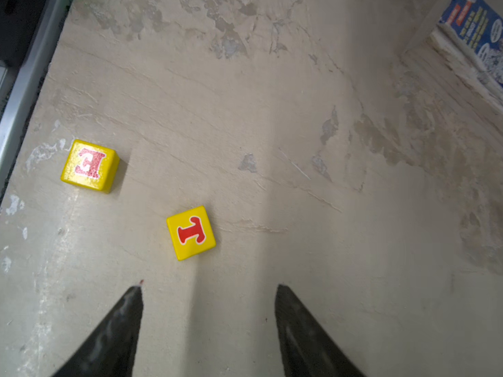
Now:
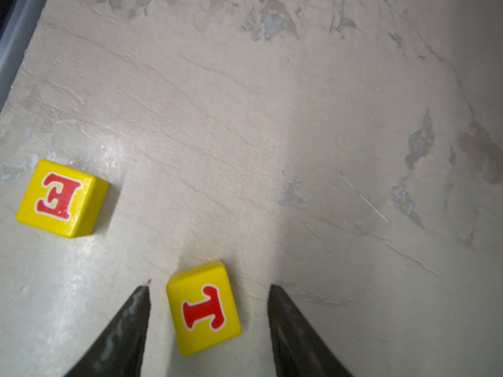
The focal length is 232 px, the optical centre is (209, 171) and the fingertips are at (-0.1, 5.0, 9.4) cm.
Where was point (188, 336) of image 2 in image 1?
[182, 247]
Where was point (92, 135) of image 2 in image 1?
[105, 125]
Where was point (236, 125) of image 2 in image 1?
[207, 117]
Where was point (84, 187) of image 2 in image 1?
[107, 156]
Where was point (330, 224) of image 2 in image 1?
[272, 182]
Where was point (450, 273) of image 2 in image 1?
[348, 210]
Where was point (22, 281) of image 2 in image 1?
[60, 227]
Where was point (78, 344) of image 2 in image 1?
[105, 267]
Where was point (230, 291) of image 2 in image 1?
[208, 222]
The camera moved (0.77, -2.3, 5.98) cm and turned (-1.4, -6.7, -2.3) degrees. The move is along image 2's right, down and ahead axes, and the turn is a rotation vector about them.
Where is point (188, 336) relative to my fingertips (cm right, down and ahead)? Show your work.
In image 1: (182, 247)
Lens distortion: small
With the camera's turn undone = (182, 247) rotated by (1.4, 6.7, 2.3) degrees = (206, 240)
Shift in y = 240 - 336 = -96 px
Pixels from centre = 240 - 171 = 69 px
Depth = (focal length × move down - pixels from centre × move ahead) / shift = (232 × (-2.3) - 69 × 5.98) / (-96) = (-533.6 - 412.62) / (-96) = -946.22 / (-96) = 9.9 cm
Right of the camera ≈ -0.9 cm
Down from the camera ≈ 6.6 cm
From the fingertips = (right, down, depth) - fingertips = (-0.9, 6.6, 9.9) - (-0.1, 5.0, 9.4) = (-0.8, 1.6, 0.5) cm
Would closing now pinch that exact spot? maybe
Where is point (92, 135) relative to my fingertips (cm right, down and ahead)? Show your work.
In image 1: (105, 125)
Lens distortion: small
With the camera's turn undone = (105, 125) rotated by (1.4, 6.7, 2.3) degrees = (138, 118)
Shift in x = 138 - 92 = 46 px
Pixels from centre = 138 - 209 = -71 px
Depth = (focal length × move right - pixels from centre × move ahead) / shift = (232 × 0.77 - (-71) × 5.98) / 46 = (178.64 - (-424.58)) / 46 = 603.22 / 46 = 13.1 cm
Right of the camera = (x - centre x) × depth / focal length = (92 - 209) × 13.1 / 232 = -6.6 cm
Down from the camera = (y - centre y) × depth / focal length = (135 - 171) × 13.1 / 232 = -2.0 cm
From the fingertips = (right, down, depth) - fingertips = (-6.6, -2.0, 13.1) - (-0.1, 5.0, 9.4) = (-6.5, -7.0, 3.7) cm
Would closing now pinch that exact spot? no
